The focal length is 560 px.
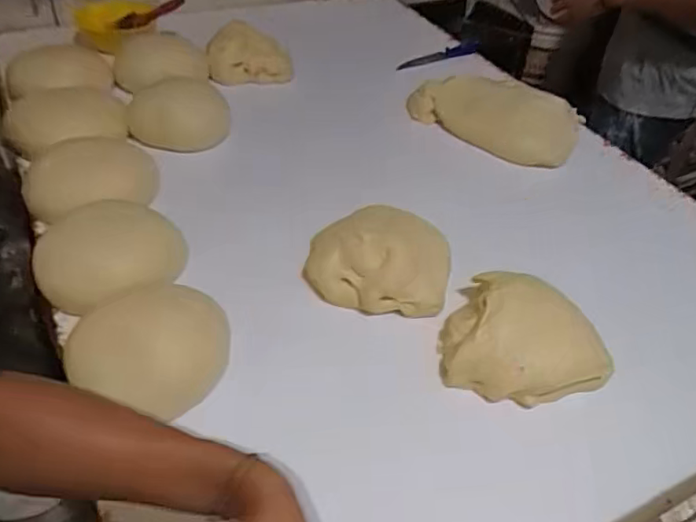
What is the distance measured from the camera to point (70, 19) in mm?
1152

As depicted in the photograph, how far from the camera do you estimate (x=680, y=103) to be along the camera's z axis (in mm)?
1171

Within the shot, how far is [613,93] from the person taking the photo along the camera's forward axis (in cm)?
122.8

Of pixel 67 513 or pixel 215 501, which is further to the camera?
pixel 67 513

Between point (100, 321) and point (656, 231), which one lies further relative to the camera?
point (656, 231)

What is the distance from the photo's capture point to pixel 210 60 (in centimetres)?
112.6

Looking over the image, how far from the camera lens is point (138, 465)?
370 millimetres

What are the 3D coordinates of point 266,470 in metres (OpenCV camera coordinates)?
(-0.053, 0.138, 0.368)

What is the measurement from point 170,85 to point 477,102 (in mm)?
568

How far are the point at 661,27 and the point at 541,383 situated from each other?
36.95 inches

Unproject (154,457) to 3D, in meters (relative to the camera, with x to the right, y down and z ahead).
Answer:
(-0.126, 0.129, 0.372)

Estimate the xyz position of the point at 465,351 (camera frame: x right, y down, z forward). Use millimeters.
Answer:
(141, 107, 648)

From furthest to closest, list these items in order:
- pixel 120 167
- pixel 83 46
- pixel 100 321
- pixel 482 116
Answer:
pixel 83 46, pixel 482 116, pixel 120 167, pixel 100 321

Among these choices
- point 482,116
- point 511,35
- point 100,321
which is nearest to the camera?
point 100,321

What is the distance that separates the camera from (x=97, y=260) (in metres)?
0.68

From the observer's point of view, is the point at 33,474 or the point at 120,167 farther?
the point at 120,167

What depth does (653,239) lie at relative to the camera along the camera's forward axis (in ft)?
3.43

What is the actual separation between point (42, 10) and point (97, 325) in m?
0.93

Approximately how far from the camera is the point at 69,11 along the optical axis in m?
1.14

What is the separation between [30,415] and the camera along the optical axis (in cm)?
36.7

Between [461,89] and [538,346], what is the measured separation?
24.63 inches

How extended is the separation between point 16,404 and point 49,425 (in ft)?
0.08

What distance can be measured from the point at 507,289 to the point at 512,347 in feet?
0.23
